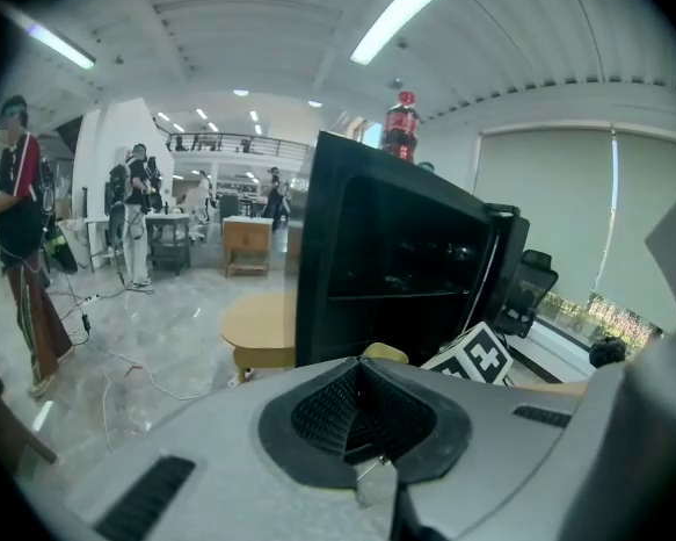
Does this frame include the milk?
Nope
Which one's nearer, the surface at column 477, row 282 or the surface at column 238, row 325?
The surface at column 477, row 282
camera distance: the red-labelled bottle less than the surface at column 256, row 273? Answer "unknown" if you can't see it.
Yep
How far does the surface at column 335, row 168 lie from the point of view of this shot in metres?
Roughly 0.158 m
